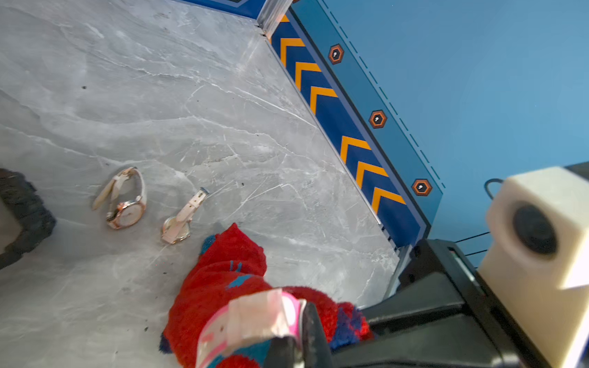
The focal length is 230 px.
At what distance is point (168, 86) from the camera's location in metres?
0.376

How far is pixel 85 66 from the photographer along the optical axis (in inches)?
12.27

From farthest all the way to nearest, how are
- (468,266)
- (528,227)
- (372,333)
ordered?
(468,266), (372,333), (528,227)

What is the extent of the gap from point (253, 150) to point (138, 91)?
18.7 centimetres

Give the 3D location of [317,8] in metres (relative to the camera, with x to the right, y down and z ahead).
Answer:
(0.061, -0.431, 0.610)

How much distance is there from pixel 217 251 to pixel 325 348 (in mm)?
234

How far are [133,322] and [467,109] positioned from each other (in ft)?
2.111

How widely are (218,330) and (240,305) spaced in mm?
11

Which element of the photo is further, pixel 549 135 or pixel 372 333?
pixel 549 135

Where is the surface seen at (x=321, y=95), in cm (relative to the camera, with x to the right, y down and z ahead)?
(7.8, -24.2, 67.6)

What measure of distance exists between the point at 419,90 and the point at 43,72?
2.080ft

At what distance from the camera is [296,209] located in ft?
1.428

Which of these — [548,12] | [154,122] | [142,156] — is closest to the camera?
[142,156]

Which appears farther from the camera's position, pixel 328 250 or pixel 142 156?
pixel 328 250

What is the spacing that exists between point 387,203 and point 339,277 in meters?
0.307

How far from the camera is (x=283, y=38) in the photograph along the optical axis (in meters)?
0.696

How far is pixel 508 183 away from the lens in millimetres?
98

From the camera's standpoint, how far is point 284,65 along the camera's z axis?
28.35 inches

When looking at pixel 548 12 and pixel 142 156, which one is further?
pixel 548 12

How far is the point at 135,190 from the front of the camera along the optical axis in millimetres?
285

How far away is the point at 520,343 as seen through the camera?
11.4cm

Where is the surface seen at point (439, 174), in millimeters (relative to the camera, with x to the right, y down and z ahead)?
(350, -22, 551)

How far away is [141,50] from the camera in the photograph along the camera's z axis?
0.375 m
